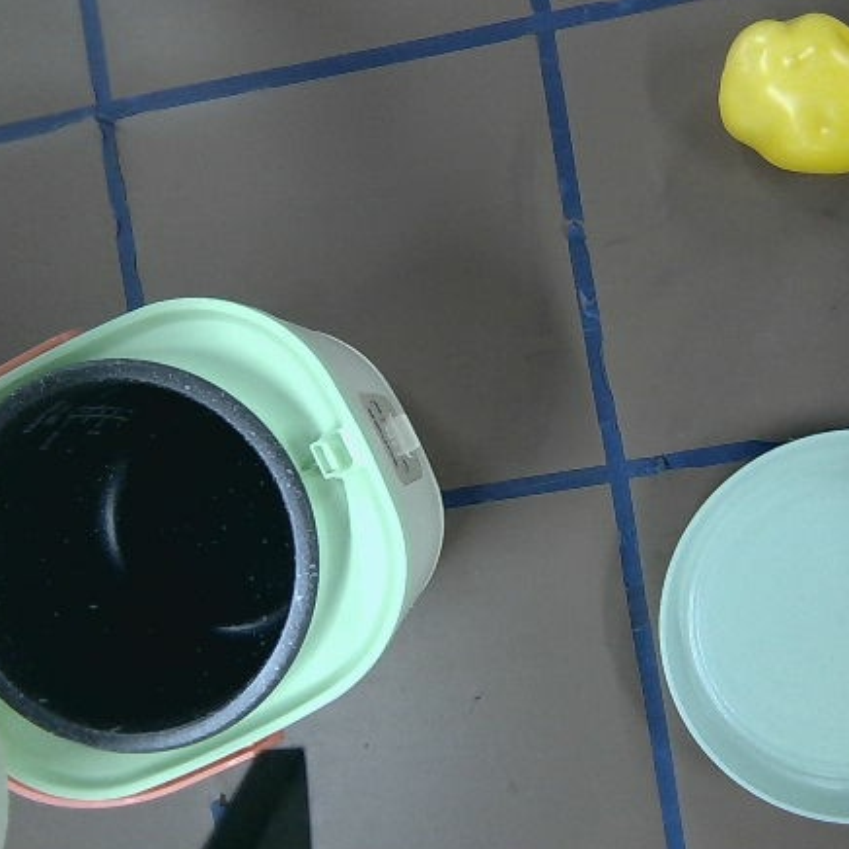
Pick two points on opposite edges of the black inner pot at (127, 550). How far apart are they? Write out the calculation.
Real size ~ 14.2 cm
Edges: (127, 361), (127, 750)
Size in pixels = 750 - 361 = 389 px
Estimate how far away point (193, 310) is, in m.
0.33
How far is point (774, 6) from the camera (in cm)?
47.1
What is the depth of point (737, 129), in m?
0.45
